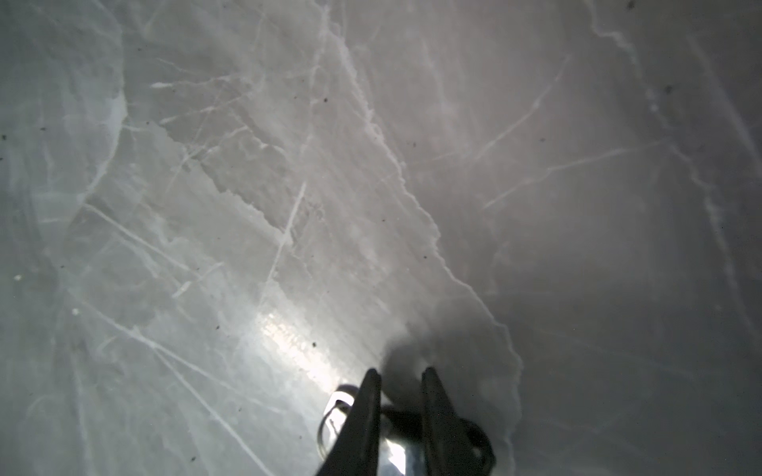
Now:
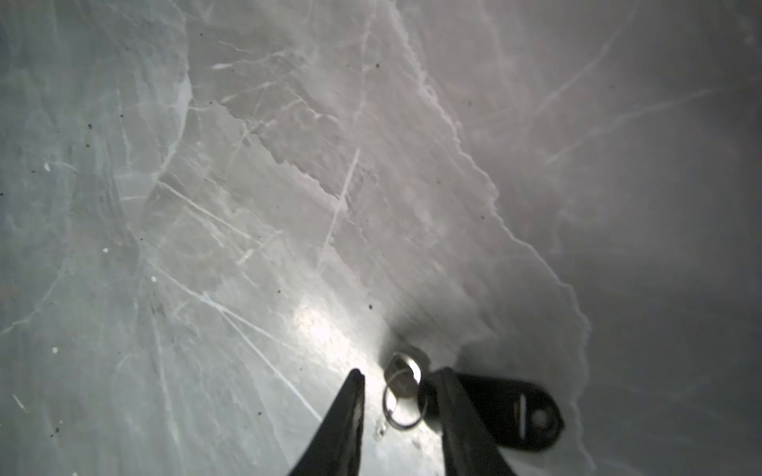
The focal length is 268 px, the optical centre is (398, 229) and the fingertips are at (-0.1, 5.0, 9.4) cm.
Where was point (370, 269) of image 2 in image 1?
[315, 306]
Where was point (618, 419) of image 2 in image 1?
[546, 453]
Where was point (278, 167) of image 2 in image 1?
[221, 196]
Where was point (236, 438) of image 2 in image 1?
out of view
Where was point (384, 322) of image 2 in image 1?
[328, 361]
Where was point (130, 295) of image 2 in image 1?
[46, 329]
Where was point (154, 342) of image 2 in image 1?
[73, 382]
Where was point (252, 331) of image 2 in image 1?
[187, 369]
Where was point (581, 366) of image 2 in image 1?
[514, 403]
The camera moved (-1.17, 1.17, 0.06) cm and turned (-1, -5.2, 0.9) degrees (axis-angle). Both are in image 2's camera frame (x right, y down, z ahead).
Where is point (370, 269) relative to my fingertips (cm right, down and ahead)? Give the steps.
Match in image 1: (315, 306)
Lens distortion: small
Without the rotation = (315, 306) rotated by (1, 5.2, -0.9) degrees = (342, 300)
Parallax in y = 300 - 269 = 31 px
Pixels from centre = 300 - 229 = 71 px
Depth = (focal length * move down - pixels from centre * move ahead) / parallax = (268 * 1.17 - 71 * 0.06) / 31 = (313.56 - 4.26) / 31 = 309.3 / 31 = 10.0 cm
Right of the camera = (x - centre x) * depth / focal length = (370 - 398) * 10.0 / 268 = -1.0 cm
Down from the camera = (y - centre y) * depth / focal length = (269 - 229) * 10.0 / 268 = 1.5 cm
Offset = (right, down, depth) - fingertips = (-1.0, 1.5, 10.0) - (-0.1, 5.0, 9.4) = (-0.9, -3.5, 0.6) cm
If I closed now, would that point be between the fingertips? no
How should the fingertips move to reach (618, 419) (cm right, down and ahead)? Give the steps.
Match in image 1: (546, 453)
Lens distortion: small, but non-square pixels can throw off triangulation
Depth: about 8.6 cm
Right of the camera: about 7.1 cm
Down from the camera: about 5.8 cm
Offset = (right, down, depth) - fingertips = (7.1, 5.8, 8.6) - (-0.1, 5.0, 9.4) = (7.2, 0.8, -0.8) cm
If I closed now, would that point be between the fingertips? no
